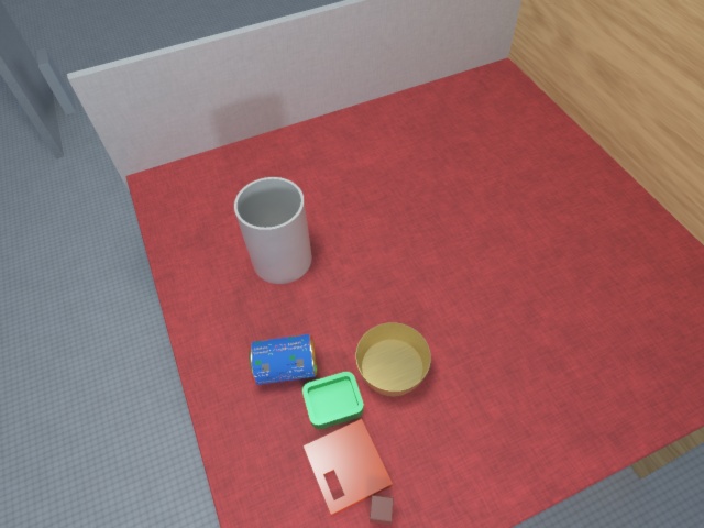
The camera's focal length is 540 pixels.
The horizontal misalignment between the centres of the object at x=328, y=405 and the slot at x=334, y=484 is 13.6 cm.
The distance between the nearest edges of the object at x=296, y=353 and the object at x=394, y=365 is 6.9 cm.
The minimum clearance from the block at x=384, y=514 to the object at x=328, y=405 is 13.0 cm.
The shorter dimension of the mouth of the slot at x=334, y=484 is 1.9 cm.
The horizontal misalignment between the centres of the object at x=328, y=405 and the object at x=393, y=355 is 12.2 cm.
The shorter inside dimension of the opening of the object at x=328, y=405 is 6.0 cm.
